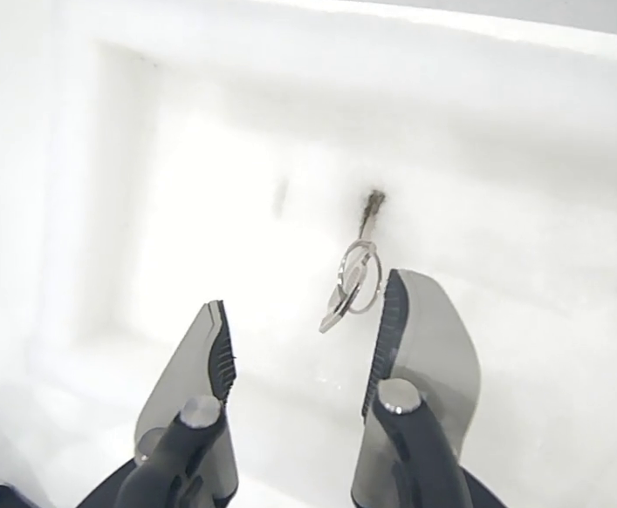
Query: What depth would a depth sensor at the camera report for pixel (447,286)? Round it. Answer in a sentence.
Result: Seen from the camera, pixel (447,286) lies at a depth of 15 cm.
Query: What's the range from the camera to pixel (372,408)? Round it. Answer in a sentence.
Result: The camera depth at pixel (372,408) is 8 cm.
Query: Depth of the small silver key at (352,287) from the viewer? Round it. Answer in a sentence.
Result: Measured from the camera, the small silver key at (352,287) is 16 cm away.
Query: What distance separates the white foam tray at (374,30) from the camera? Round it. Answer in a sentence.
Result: The white foam tray at (374,30) has a depth from the camera of 12 cm.
